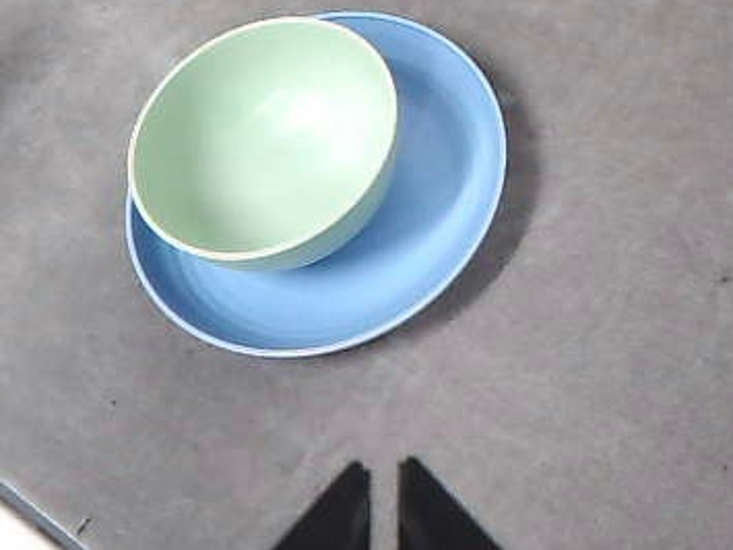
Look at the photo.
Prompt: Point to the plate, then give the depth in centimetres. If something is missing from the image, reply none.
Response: (438, 197), 46 centimeters

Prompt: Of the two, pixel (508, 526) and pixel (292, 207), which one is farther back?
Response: Pixel (292, 207)

